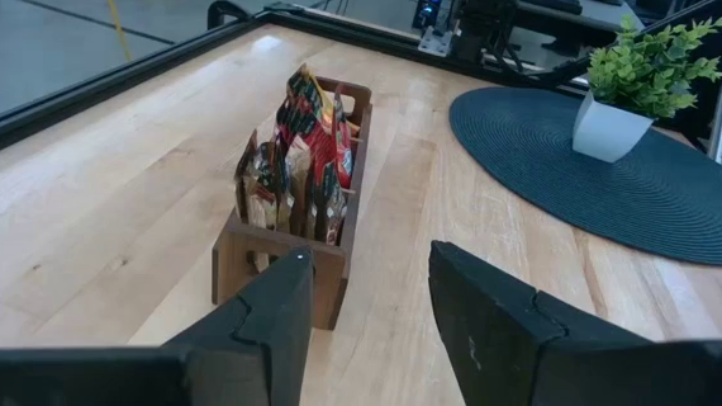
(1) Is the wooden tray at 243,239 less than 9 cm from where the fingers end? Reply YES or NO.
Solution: NO
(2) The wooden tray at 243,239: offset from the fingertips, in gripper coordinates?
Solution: 5.8 cm to the left; 5.1 cm down; 10.3 cm forward
